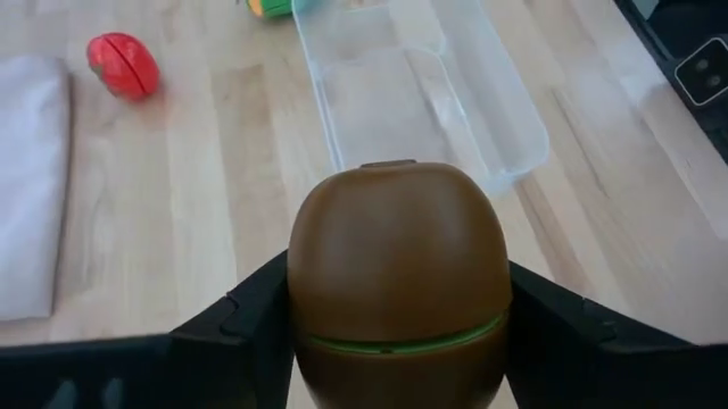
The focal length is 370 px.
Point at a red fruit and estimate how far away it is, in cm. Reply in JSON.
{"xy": [122, 64], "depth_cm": 30.1}
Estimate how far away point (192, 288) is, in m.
0.279
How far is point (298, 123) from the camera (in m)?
0.330
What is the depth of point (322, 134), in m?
0.325
